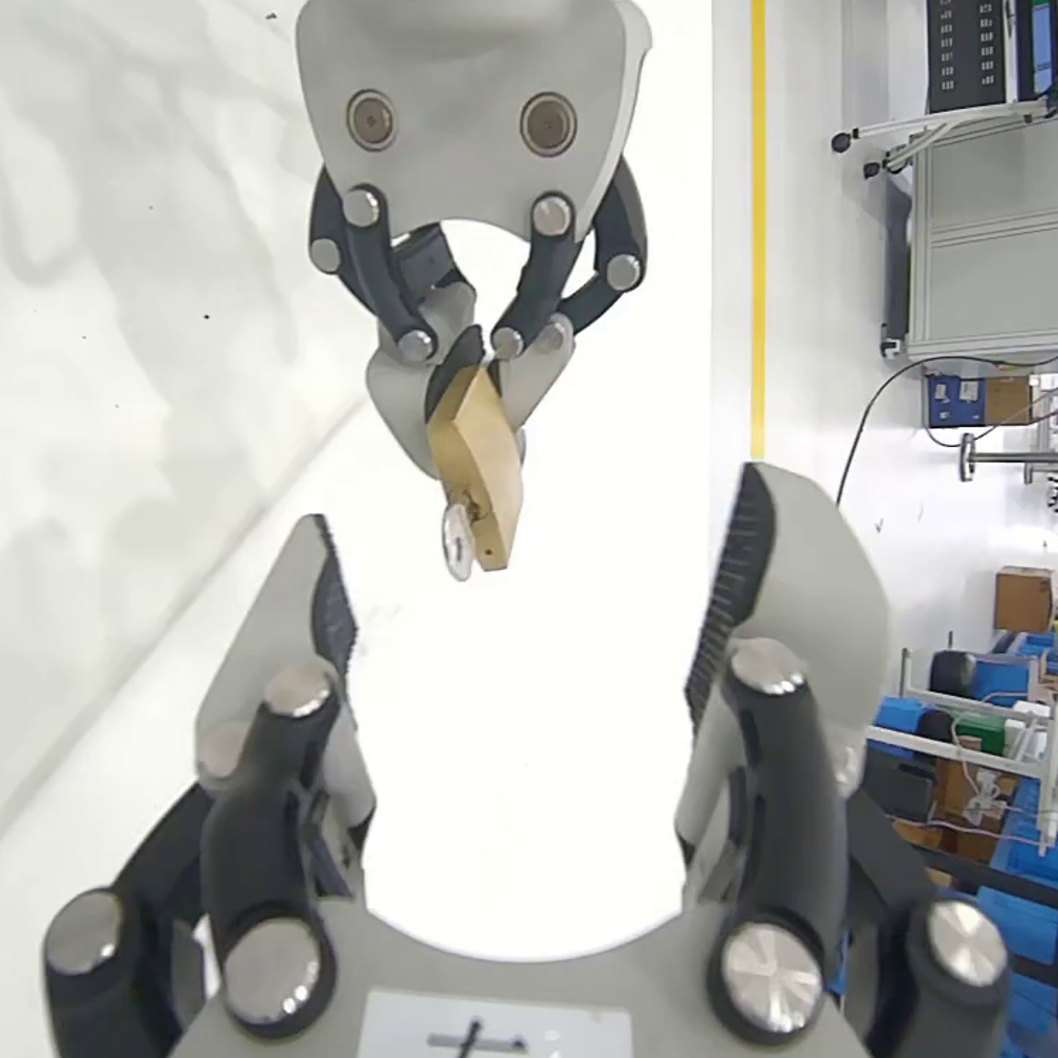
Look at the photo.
Input: How long is the padlock in actual size in cm?
Output: 4.4
Input: Give me the range from the camera to the padlock. Answer in cm.
Output: 17.2
